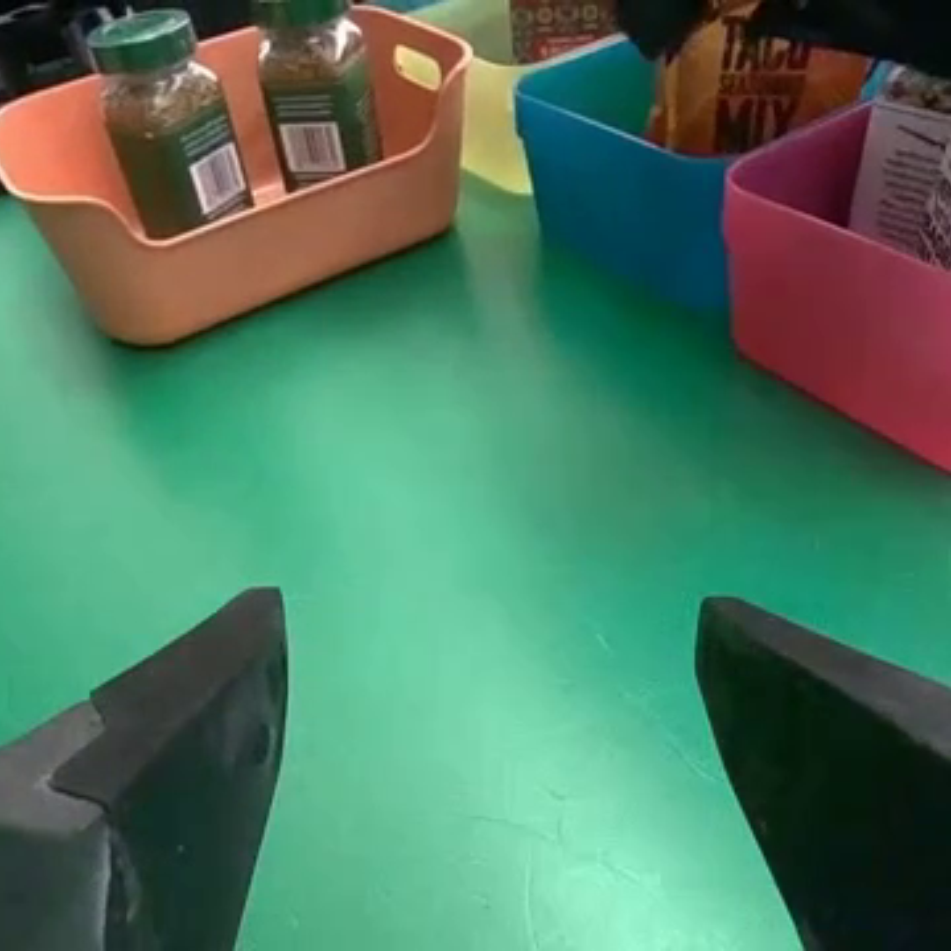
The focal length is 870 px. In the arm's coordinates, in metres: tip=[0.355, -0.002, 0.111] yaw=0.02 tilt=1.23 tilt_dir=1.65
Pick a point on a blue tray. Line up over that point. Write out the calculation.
Blue tray: at (622, 159)
Where the gripper would land: below the image
Offset right in the image ≈ 0.058 m
Offset up in the image ≈ 0.260 m
Image right, in the arm's axes = (cos(yaw), sin(yaw)) = (cos(0.02), sin(0.02)) = (1.000, 0.020)
Image up, in the arm's axes = (-sin(yaw), cos(yaw)) = (-0.020, 1.000)
Move = offset right · image right + offset up · image up = 0.058 · (1.000, 0.020) + 0.260 · (-0.020, 1.000) = (0.053, 0.261) m
Target = tip + move = (0.355, -0.002) + (0.053, 0.261) = (0.408, 0.259) m
Distance to move = √(0.053² + 0.261²) = 0.266 m
Lined up before the move (within 0.02 m)? 0.266 ≥ 0.02, so no
